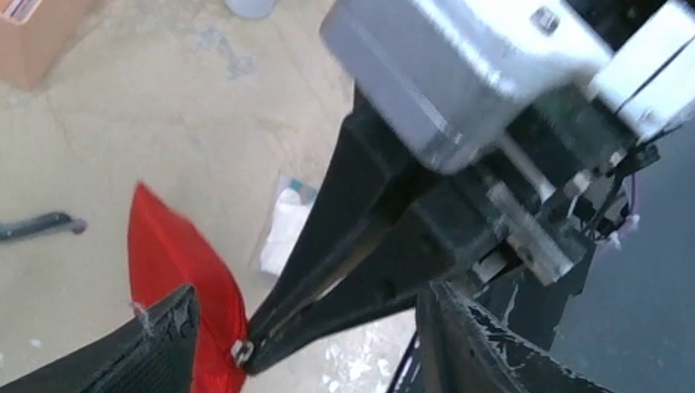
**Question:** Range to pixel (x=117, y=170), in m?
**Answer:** It's about 0.479 metres away.

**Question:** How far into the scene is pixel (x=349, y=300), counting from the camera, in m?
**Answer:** Looks like 0.205 metres.

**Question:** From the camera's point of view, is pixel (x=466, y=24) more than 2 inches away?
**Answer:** yes

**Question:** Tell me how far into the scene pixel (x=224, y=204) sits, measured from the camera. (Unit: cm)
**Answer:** I'd estimate 50.1 centimetres.

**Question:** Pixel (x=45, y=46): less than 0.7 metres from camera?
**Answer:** yes

